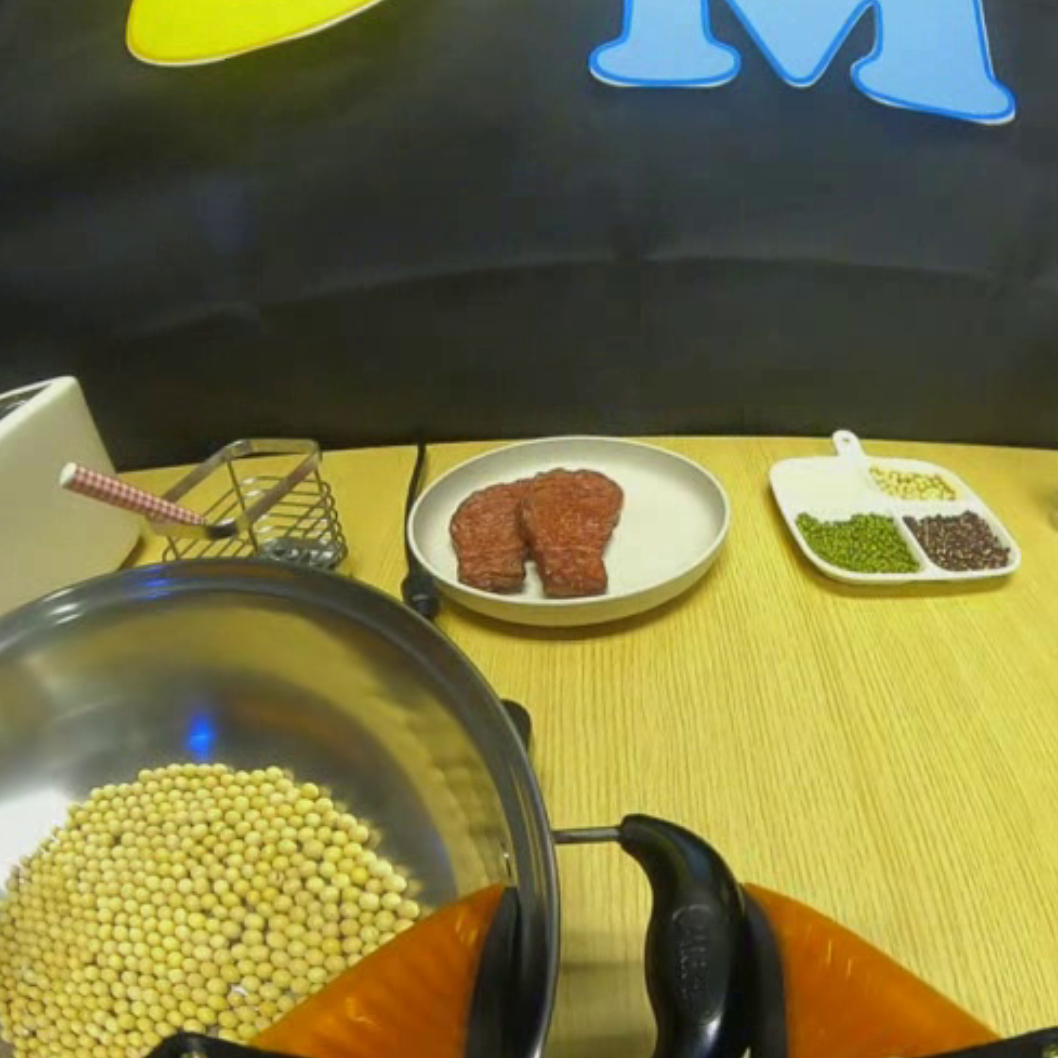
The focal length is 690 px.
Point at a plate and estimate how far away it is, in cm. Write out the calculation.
Position in the image: (678, 505)
Edges: (407, 532), (725, 532)
Size in pixels = 725 - 407 = 318 px
Physical size ~ 20.9 cm
Distance from the camera = focal length * physical size / size in pixels = 690 * 20.9 / 318 = 45.3 cm
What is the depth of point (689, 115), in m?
0.409
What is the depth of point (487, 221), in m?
0.471
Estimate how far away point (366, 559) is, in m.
0.445
